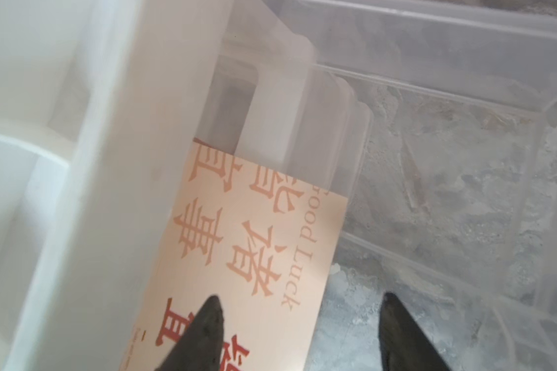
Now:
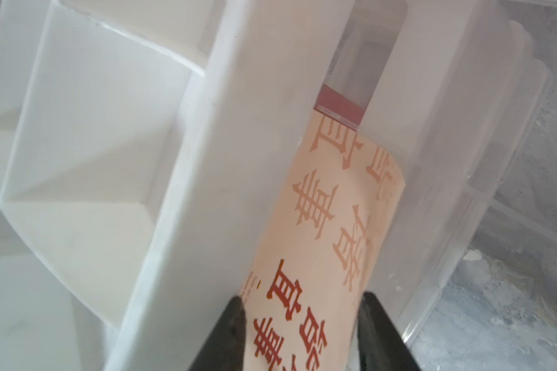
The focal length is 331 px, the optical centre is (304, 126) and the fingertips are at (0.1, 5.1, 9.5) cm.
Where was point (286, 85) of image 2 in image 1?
[153, 167]
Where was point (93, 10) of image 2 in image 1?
out of view
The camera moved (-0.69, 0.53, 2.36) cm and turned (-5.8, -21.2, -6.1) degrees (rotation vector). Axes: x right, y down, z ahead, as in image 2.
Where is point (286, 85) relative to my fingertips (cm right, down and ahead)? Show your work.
In image 1: (153, 167)
Lens distortion: small, but non-square pixels can throw off triangulation
Depth ≈ 7.9 cm
Right of the camera = (x − centre x) × depth / focal length = (286 − 304) × 7.9 / 331 = -0.4 cm
Down from the camera = (y − centre y) × depth / focal length = (85 − 126) × 7.9 / 331 = -1.0 cm
Offset = (right, down, depth) − fingertips = (-0.4, -1.0, 7.9) − (0.1, 5.1, 9.5) = (-0.5, -6.1, -1.6) cm
If I closed now, would that point be between the fingertips? no
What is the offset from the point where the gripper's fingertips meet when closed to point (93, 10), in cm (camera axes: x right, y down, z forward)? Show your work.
In image 1: out of view, so can't triangulate
Depth ≈ 11.9 cm
Right of the camera ≈ -7.6 cm
Down from the camera ≈ -3.9 cm
Offset = (right, down, depth) − fingertips = (-7.6, -3.9, 11.9) − (0.1, 5.1, 9.5) = (-7.7, -9.0, 2.4) cm
If I closed now, would that point be between the fingertips? no
